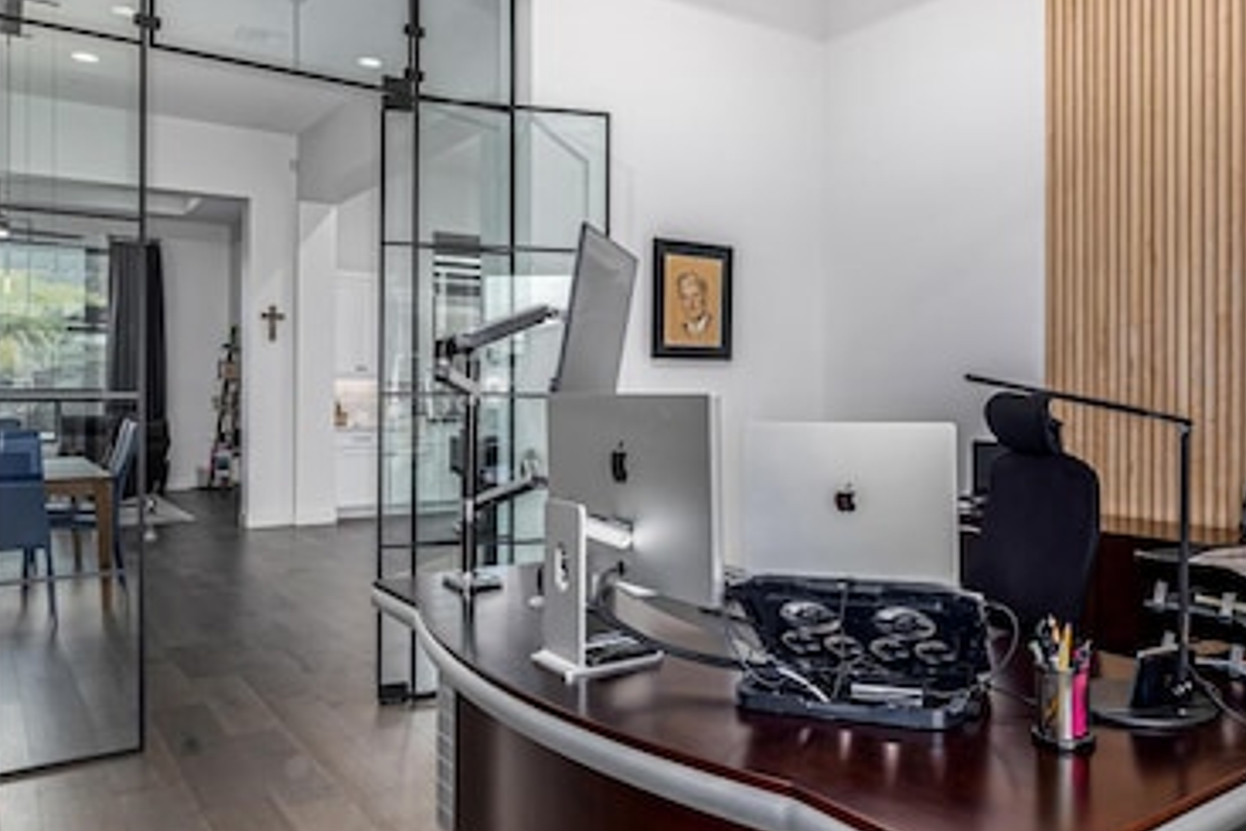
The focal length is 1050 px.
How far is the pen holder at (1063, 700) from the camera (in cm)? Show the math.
Edges: (1073, 652), (1077, 752)
Physical size ~ 16.0 cm
Size in the image = sqrt((1077 - 1073)**2 + (752 - 652)**2) = 100 px
Depth = focal length * physical size / size in the image = 1050 * 16.0 / 100 = 168.0 cm
